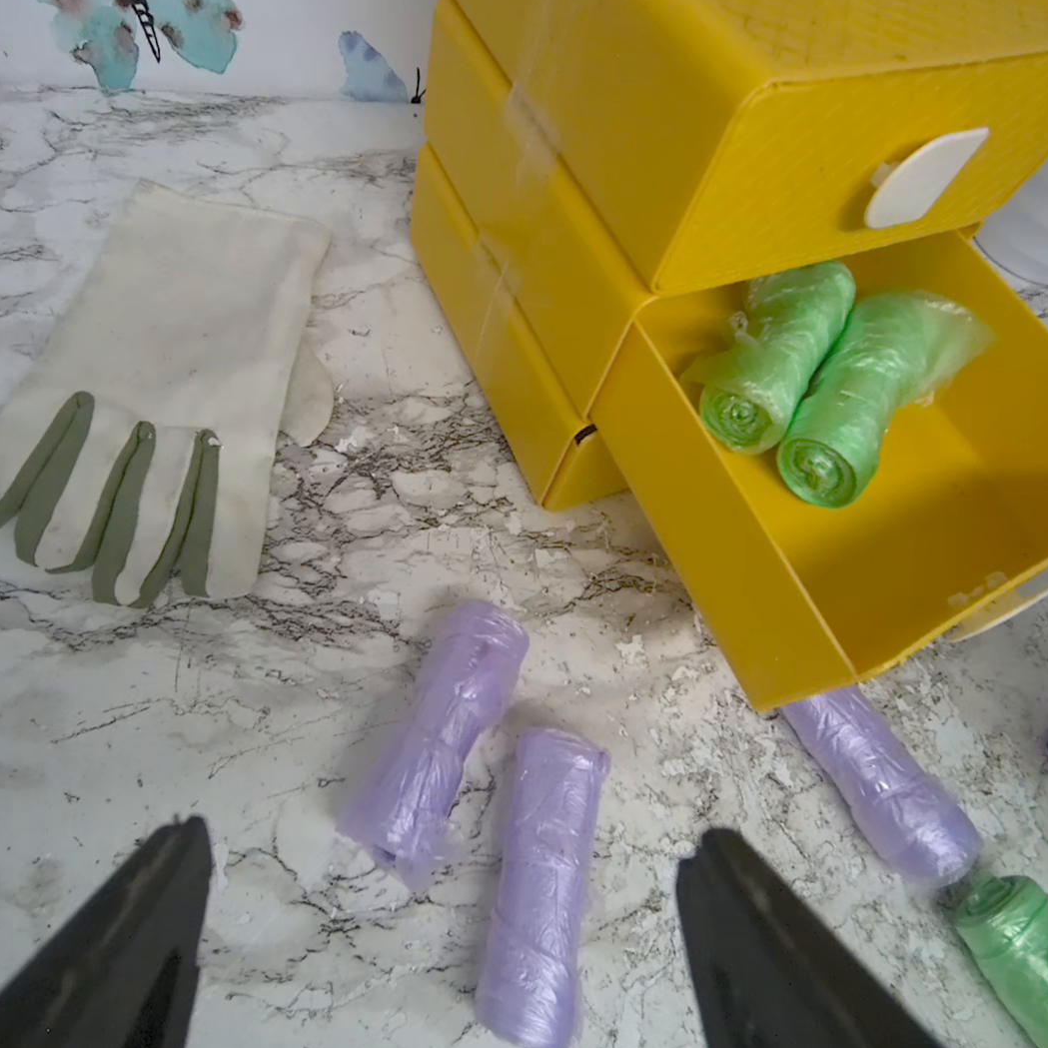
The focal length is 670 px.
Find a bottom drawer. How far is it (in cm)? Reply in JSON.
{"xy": [558, 450], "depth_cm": 32.1}
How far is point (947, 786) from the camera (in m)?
0.33
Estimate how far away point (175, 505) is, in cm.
32.9
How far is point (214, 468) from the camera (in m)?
0.34
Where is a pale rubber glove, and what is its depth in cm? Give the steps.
Location: (125, 454)
Edges: (31, 370), (277, 427)
Apparent size = √((277 - 31)² + (427 - 370)²) = 253 px
True size ≈ 13.8 cm
Distance = focal length · true size / apparent size = 670 · 13.8 / 253 = 36.5 cm
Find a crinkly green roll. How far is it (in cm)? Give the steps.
Location: (798, 304)
Edges: (735, 326), (815, 372)
Apparent size = √((815 - 735)² + (372 - 326)²) = 92 px
True size ≈ 3.9 cm
Distance = focal length · true size / apparent size = 670 · 3.9 / 92 = 28.4 cm
